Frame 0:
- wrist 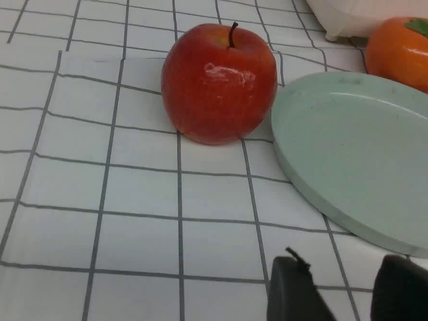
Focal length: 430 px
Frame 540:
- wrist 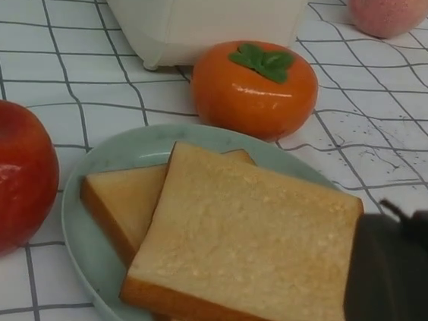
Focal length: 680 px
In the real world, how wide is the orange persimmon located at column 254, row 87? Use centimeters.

9 cm

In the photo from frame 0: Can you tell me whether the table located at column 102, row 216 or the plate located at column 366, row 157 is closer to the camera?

the table

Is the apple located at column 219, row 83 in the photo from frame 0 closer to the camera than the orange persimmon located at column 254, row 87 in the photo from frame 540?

yes

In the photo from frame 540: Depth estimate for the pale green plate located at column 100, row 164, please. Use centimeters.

41 cm

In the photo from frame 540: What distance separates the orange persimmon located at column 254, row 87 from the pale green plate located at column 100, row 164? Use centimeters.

12 cm

